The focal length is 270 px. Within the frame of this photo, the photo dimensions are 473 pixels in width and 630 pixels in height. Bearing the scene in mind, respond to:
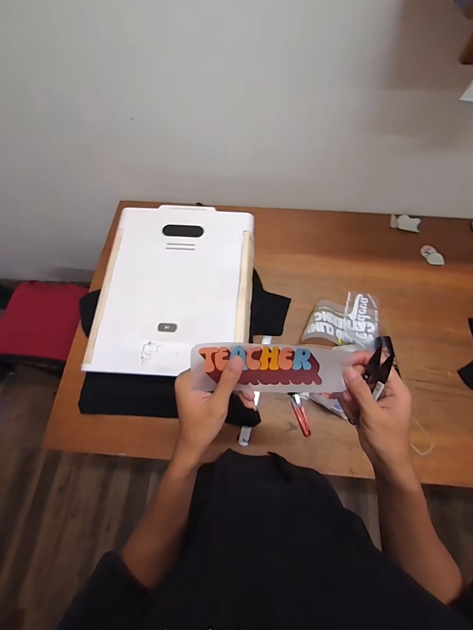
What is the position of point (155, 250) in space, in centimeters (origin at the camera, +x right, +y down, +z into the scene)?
(-23.1, -18.3, 78.4)

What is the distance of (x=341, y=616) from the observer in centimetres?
34.0

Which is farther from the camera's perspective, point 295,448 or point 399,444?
point 295,448

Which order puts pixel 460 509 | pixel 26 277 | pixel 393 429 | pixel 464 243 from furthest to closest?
pixel 26 277 → pixel 460 509 → pixel 464 243 → pixel 393 429

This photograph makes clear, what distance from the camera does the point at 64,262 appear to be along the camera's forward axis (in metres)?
1.911

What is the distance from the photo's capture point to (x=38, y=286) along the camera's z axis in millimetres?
1194

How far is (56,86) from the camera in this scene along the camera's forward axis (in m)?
1.445

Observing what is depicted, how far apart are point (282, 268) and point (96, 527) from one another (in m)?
1.524

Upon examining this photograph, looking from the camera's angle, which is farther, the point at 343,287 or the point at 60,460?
the point at 60,460

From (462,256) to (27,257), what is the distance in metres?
2.412

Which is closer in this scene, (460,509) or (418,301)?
(418,301)

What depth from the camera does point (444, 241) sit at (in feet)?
3.237

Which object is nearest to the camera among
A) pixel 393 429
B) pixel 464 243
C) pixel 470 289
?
pixel 393 429

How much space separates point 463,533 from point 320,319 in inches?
55.76

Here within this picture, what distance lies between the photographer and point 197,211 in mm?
827

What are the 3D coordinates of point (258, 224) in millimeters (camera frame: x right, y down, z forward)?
(87, -361, 1100)

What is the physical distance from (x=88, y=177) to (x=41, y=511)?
6.139 ft

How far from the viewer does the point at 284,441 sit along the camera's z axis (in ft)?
2.448

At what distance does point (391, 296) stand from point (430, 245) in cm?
28.0

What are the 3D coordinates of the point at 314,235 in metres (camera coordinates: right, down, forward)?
(0.297, -0.304, 1.058)

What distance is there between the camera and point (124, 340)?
0.680 metres

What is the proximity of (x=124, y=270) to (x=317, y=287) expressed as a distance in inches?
24.01

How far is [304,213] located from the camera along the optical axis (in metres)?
1.118
